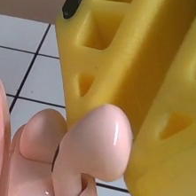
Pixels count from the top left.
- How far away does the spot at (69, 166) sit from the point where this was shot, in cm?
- 7.2 cm
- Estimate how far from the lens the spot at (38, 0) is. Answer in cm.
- 61.3 cm
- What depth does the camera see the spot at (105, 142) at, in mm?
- 66 mm
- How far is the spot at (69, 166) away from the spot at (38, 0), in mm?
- 581 mm
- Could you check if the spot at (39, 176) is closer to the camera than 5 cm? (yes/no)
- no
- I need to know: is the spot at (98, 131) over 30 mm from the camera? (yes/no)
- yes
